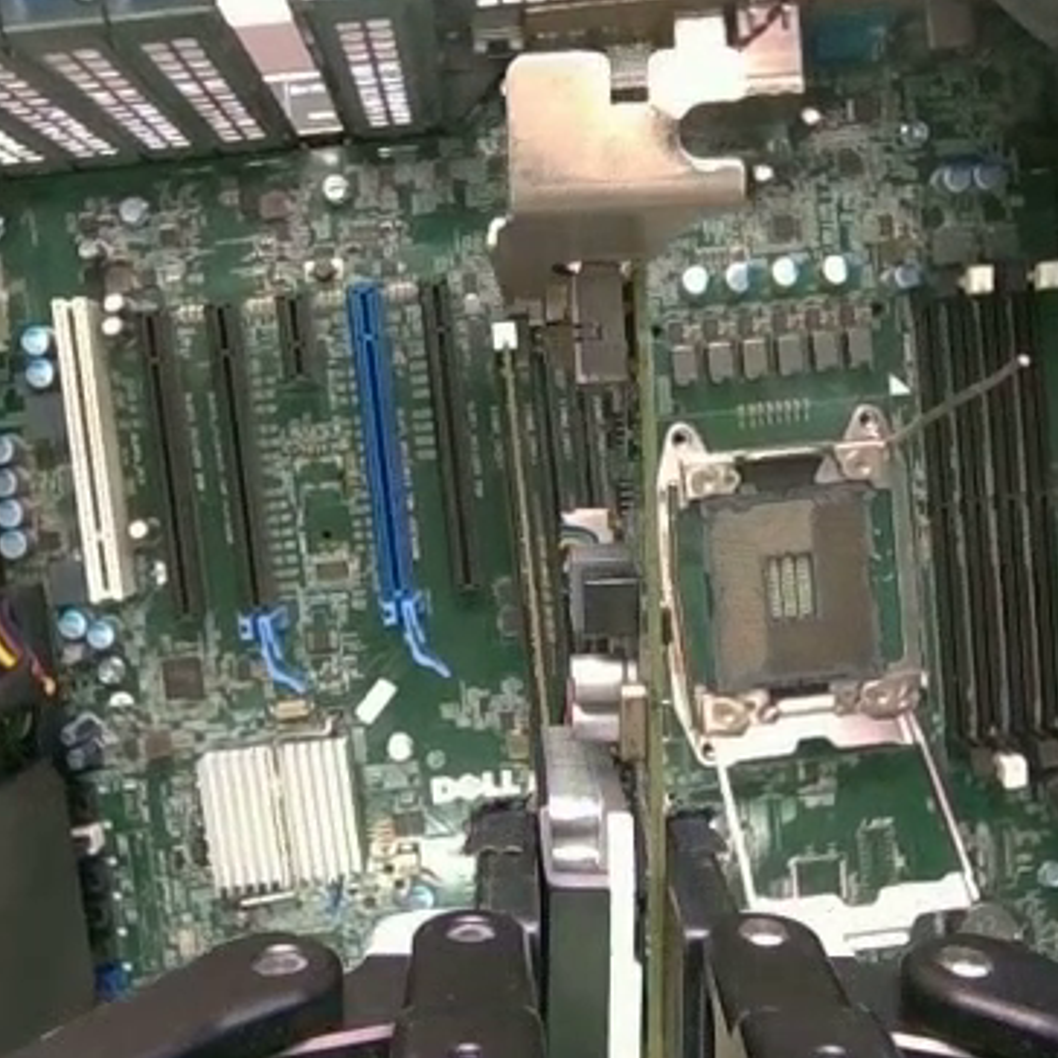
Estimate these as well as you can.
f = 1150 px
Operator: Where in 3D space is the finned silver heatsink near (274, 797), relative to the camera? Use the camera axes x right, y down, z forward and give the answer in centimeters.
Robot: (-7.4, 8.6, 33.5)
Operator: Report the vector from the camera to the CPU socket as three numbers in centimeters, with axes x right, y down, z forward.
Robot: (7.7, 1.8, 34.1)
